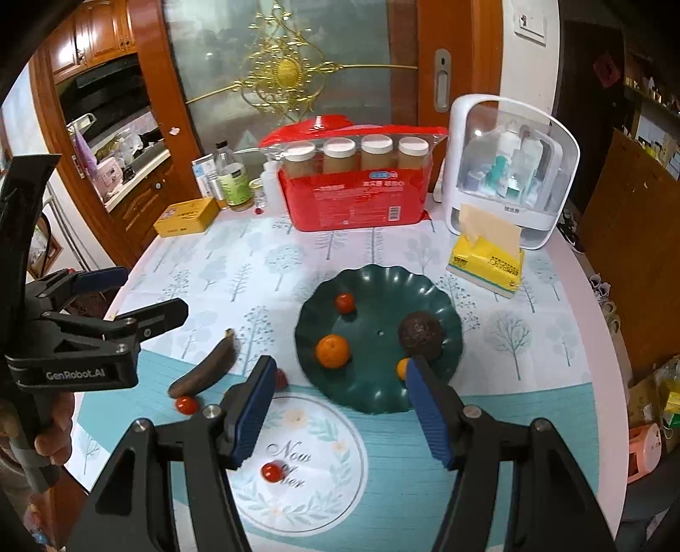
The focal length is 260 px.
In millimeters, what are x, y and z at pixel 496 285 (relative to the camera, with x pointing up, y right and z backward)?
(12, 266, -389)

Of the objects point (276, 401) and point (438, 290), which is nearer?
point (276, 401)

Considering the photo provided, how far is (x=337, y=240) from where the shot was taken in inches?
20.18

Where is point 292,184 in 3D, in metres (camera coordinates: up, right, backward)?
(0.189, -0.085, -0.424)

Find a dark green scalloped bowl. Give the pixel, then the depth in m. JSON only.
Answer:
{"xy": [366, 395], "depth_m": 0.313}

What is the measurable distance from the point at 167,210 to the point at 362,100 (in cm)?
61.0

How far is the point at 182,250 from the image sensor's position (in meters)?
0.552

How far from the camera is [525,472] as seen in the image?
5.0 cm

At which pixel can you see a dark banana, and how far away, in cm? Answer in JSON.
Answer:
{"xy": [206, 370], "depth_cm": 32.8}

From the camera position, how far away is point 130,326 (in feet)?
0.331

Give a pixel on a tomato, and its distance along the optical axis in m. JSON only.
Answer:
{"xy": [344, 302], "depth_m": 0.387}

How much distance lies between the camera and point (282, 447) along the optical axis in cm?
28.6

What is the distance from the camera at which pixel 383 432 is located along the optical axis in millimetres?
291

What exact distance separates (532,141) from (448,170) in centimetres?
21.6

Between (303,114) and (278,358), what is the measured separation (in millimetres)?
546

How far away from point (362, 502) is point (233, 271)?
457 mm

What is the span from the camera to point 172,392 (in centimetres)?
31.0

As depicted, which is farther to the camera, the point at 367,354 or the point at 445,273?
the point at 445,273

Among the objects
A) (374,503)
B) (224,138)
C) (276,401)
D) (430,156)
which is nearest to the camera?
(374,503)

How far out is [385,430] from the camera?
292 millimetres

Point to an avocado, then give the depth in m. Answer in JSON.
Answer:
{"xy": [422, 332], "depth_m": 0.314}

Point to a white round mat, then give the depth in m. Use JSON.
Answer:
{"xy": [298, 459], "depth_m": 0.275}
